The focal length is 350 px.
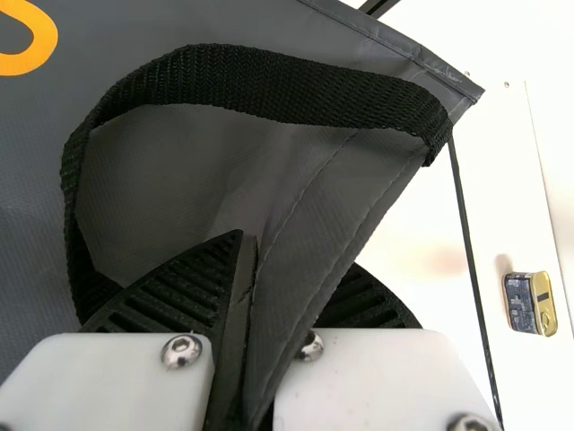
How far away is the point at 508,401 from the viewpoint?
0.523 meters

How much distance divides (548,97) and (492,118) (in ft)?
0.556

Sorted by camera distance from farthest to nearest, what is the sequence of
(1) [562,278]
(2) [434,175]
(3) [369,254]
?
(1) [562,278]
(2) [434,175]
(3) [369,254]

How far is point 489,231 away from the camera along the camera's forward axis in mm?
567

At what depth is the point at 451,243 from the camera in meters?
0.510

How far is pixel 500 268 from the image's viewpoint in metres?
0.568

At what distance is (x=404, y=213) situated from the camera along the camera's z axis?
467 millimetres

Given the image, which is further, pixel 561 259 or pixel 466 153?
pixel 561 259

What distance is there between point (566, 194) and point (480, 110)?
10.13 inches

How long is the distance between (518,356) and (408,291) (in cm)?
27.7

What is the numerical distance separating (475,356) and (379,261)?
0.229m

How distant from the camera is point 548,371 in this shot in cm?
59.8

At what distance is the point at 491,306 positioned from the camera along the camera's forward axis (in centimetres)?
54.0

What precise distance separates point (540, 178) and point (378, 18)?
496 millimetres

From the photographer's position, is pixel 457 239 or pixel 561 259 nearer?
pixel 457 239

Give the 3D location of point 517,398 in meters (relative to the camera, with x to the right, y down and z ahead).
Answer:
(0.357, 0.292, 0.537)

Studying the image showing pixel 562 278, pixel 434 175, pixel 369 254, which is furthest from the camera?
pixel 562 278

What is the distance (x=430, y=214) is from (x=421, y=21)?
262mm

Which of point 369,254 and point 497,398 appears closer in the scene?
point 369,254

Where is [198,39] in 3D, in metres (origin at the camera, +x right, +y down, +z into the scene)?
(-0.054, -0.104, 0.212)

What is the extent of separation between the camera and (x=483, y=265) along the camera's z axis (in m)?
0.546

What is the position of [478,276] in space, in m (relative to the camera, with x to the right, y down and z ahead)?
(0.294, 0.102, 0.534)

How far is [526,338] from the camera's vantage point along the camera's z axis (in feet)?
1.900
